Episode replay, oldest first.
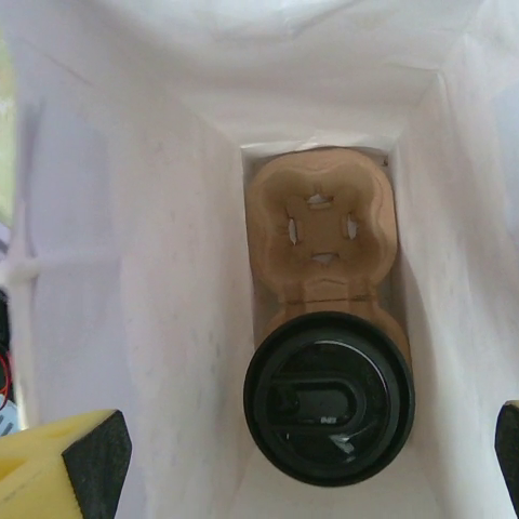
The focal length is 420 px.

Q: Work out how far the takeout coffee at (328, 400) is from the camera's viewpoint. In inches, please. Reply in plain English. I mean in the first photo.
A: Depth: 8.1 inches.
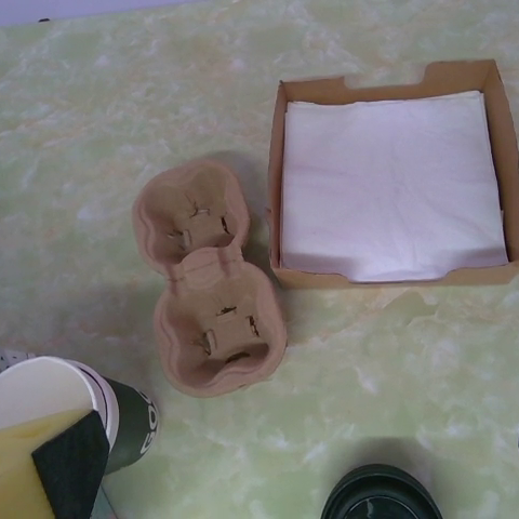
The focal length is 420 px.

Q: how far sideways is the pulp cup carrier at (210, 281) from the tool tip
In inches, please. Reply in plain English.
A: For the pulp cup carrier at (210, 281): 3.3 inches left.
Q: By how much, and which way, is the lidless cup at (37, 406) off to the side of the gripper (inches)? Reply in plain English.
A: 7.3 inches left, roughly.
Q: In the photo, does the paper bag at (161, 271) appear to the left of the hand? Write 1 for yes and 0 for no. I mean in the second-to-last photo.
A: 1
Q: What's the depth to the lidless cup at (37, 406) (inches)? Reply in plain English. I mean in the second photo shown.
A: Looks like 11.2 inches.
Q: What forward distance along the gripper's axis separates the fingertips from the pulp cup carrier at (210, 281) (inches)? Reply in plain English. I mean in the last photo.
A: Roughly 9.9 inches ahead of the tips.
